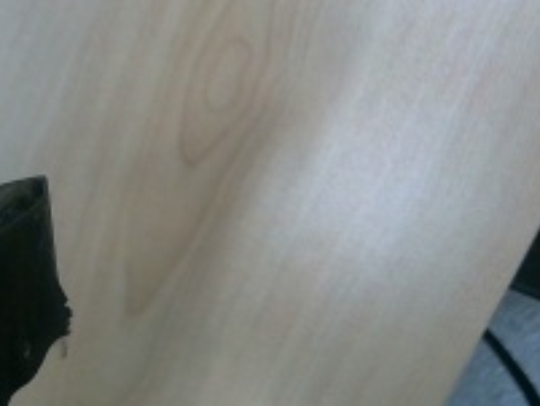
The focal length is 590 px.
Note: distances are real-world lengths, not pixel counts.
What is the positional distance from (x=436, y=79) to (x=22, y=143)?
0.461ft

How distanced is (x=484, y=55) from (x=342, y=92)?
1.96 inches

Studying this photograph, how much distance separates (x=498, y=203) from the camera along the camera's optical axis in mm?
206

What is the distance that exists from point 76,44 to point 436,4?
11.9cm

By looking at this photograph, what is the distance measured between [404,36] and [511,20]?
0.037 metres

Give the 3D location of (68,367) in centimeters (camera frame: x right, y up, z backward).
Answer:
(-7.1, -5.8, -20.8)

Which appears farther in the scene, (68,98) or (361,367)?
(361,367)

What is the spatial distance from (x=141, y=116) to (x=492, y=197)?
4.91 inches

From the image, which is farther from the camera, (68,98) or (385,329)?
(385,329)

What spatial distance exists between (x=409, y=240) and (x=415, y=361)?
0.046 metres

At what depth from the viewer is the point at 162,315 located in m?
0.206

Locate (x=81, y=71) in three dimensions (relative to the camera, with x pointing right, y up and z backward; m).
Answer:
(-0.062, 0.043, -0.190)

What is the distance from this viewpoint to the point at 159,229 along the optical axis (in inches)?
7.91

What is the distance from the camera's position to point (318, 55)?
193mm

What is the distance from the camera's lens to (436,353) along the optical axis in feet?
0.705

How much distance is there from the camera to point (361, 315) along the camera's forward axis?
0.210 meters

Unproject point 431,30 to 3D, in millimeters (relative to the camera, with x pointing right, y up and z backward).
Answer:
(54, 57, -193)

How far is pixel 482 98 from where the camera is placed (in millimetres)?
198

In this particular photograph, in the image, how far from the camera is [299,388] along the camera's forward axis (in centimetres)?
21.4

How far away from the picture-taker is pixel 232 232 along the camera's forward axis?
202 mm
